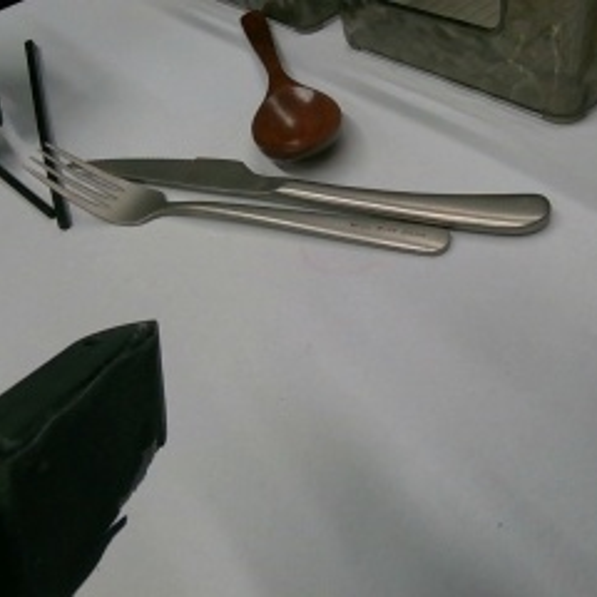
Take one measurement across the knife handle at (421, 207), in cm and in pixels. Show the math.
Real size ≈ 10.3 cm
Opposite edges: (286, 199), (547, 216)
Apparent size = √((547 - 286)² + (216 - 199)²) = 262 px
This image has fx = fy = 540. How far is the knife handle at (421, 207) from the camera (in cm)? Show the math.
Depth = focal length · real size / apparent size = 540 · 10.3 / 262 = 21.2 cm
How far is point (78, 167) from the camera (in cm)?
27.5
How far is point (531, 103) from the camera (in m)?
0.229
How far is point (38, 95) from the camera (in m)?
0.342
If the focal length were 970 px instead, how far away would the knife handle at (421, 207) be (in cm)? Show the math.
Depth = focal length · real size / apparent size = 970 · 10.3 / 262 = 38.1 cm
